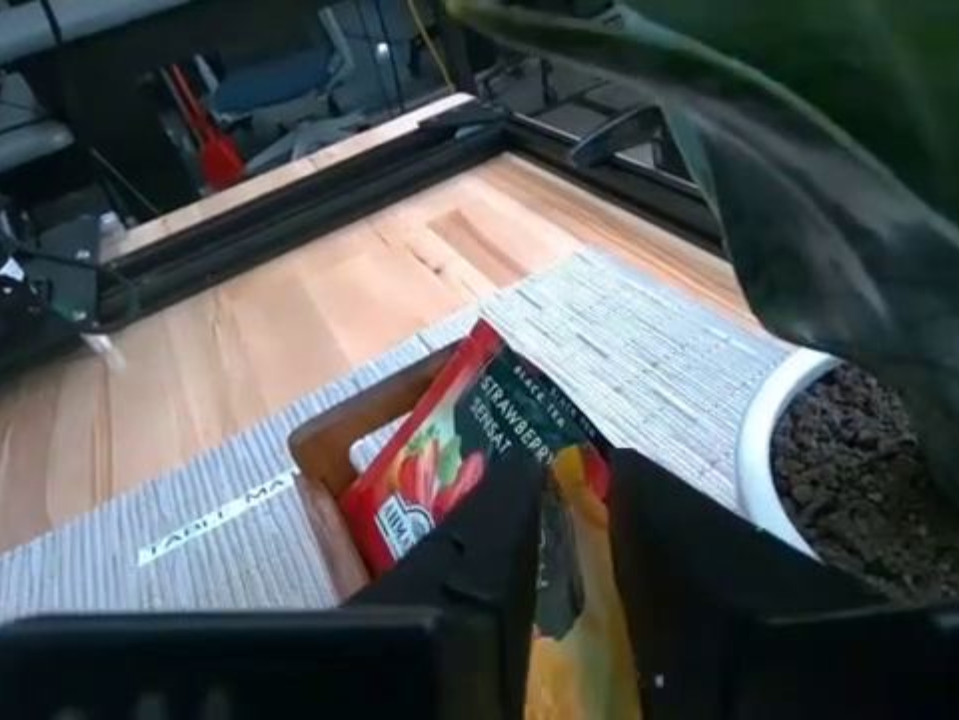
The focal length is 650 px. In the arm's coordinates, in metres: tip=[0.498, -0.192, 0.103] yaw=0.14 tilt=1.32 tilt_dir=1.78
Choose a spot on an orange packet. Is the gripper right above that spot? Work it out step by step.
Orange packet: at (574, 599)
Spot straight below the gripper: below the image
Error right in the image ≈ -0.008 m
Error up in the image ≈ -0.007 m (measured in the arm's xy plane; from this camera angle, the point appears above the landing spot)
Image right, in the arm's axes = (cos(yaw), sin(yaw)) = (cos(0.14), sin(0.14)) = (0.990, 0.140)
Image up, in the arm's axes = (-sin(yaw), cos(yaw)) = (-0.140, 0.990)
Move = error right · image right + error up · image up = -0.008 · (0.990, 0.140) + (-0.007) · (-0.140, 0.990) = (-0.007, -0.008) m
New position = tip + move = (0.498, -0.192) + (-0.007, -0.008) = (0.491, -0.200) m
Distance to move = √((-0.007)² + (-0.008)²) = 0.011 m
Lined up (within 0.02 m)? 0.011 < 0.02, so yes
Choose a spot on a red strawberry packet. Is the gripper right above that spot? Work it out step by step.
Red strawberry packet: at (450, 461)
Spot straight below the gripper: below the image
Error right in the image ≈ -0.043 m
Error up in the image ≈ 0.052 m
Image right, in the arm's axes = (cos(yaw), sin(yaw)) = (cos(0.14), sin(0.14)) = (0.990, 0.140)
Image up, in the arm's axes = (-sin(yaw), cos(yaw)) = (-0.140, 0.990)
Move = error right · image right + error up · image up = -0.043 · (0.990, 0.140) + 0.052 · (-0.140, 0.990) = (-0.050, 0.045) m
New position = tip + move = (0.498, -0.192) + (-0.050, 0.045) = (0.448, -0.147) m
Distance to move = √((-0.050)² + 0.045²) = 0.067 m
Lined up (within 0.02 m)? 0.067 ≥ 0.02, so no
